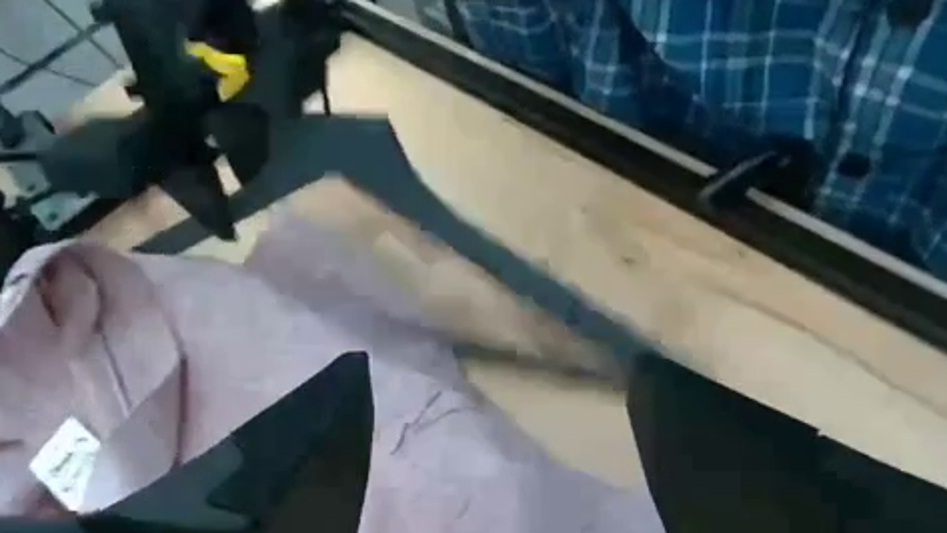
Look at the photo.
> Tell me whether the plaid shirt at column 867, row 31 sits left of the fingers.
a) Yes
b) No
b) No
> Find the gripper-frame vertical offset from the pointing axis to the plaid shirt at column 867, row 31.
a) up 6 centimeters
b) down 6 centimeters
a) up 6 centimeters
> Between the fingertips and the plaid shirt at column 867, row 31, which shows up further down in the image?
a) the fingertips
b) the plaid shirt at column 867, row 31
a) the fingertips
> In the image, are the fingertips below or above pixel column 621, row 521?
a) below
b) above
b) above
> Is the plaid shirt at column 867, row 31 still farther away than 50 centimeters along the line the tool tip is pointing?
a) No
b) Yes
a) No
